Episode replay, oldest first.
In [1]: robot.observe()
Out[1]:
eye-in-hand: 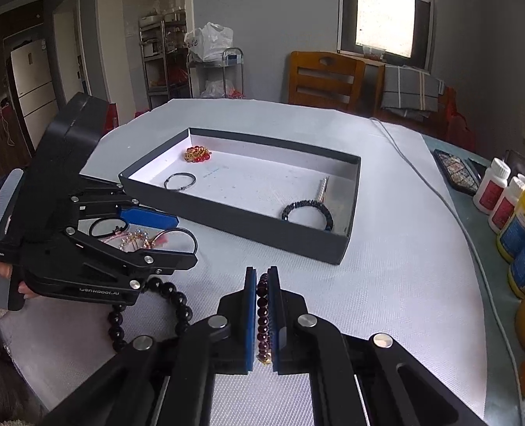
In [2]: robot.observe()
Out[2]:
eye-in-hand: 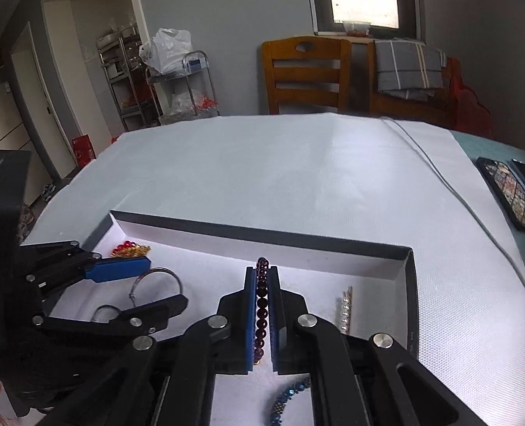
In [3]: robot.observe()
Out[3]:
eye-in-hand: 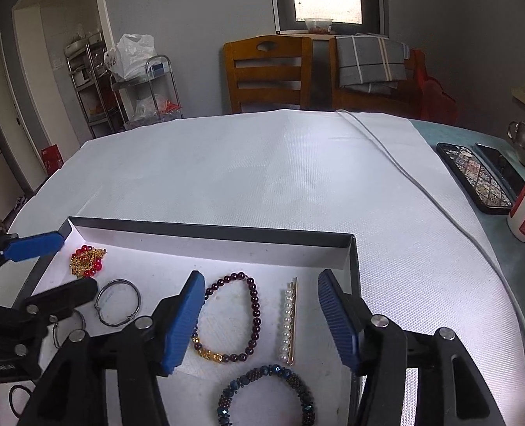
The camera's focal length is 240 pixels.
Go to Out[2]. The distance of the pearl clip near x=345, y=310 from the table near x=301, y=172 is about 7.4 in.
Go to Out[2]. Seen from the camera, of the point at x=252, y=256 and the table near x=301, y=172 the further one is the table near x=301, y=172.
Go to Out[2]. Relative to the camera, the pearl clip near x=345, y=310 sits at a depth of 6.2 in.
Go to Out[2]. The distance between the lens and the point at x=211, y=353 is 2.5 in.
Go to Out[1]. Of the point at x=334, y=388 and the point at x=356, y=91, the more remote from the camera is the point at x=356, y=91.
